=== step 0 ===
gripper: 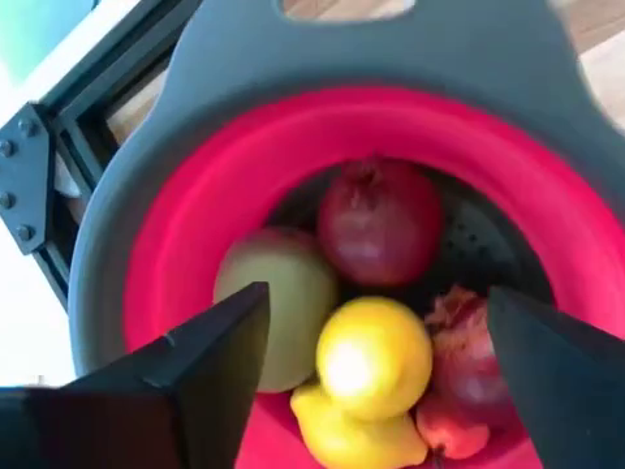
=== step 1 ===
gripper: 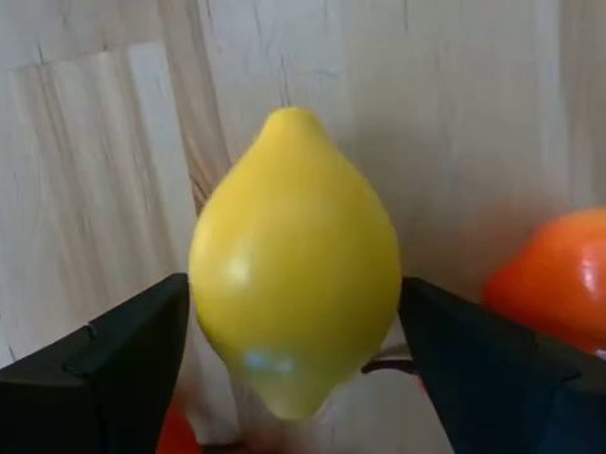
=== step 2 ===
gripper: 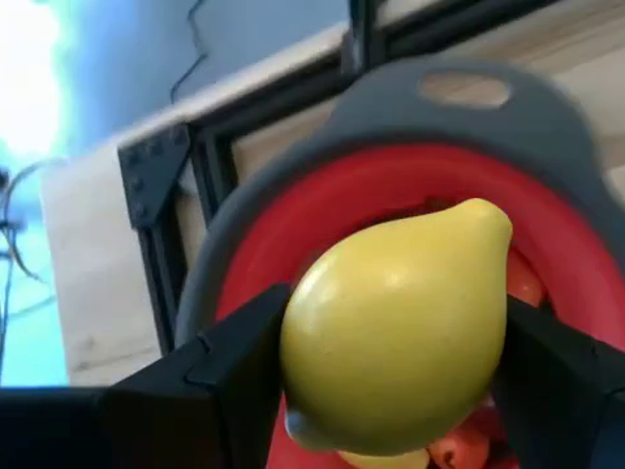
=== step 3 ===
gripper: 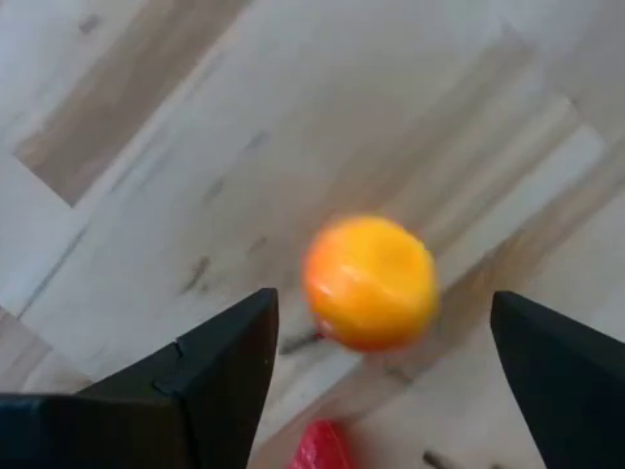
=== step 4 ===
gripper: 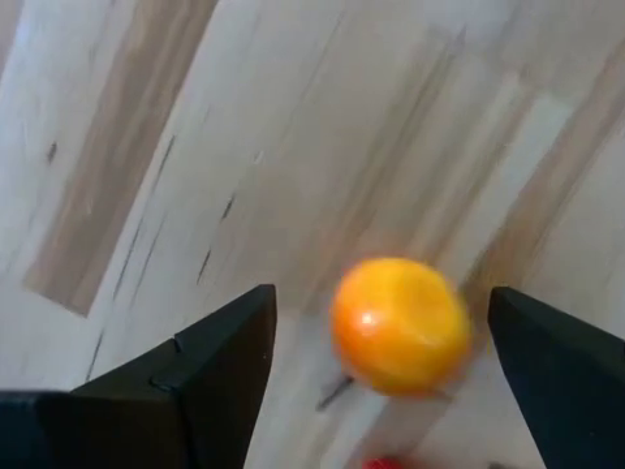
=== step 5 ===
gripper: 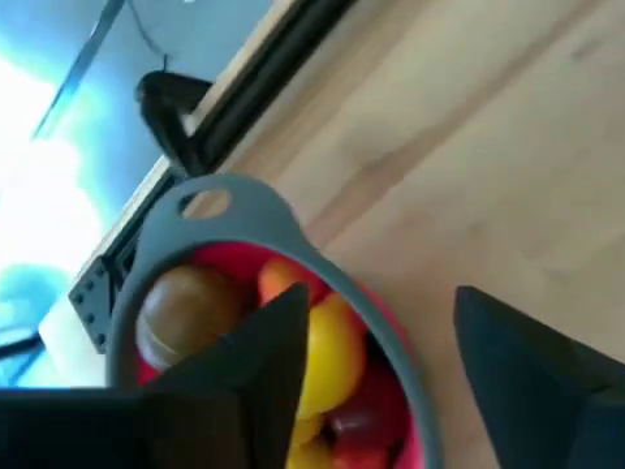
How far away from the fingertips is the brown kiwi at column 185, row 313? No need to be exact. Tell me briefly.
Looks like 0.14 meters.
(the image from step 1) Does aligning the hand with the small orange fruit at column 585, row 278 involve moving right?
Yes
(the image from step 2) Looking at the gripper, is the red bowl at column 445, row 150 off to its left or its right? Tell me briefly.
Should be right.
